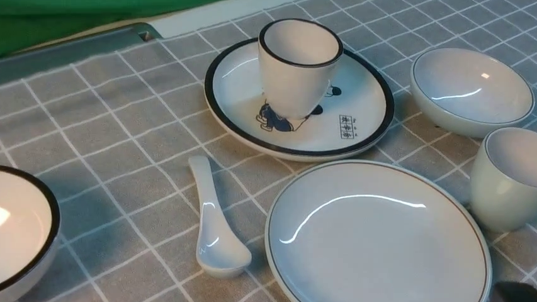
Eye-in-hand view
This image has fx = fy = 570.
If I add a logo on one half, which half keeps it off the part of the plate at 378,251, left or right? Left.
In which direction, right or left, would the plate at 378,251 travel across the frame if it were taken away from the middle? Right.
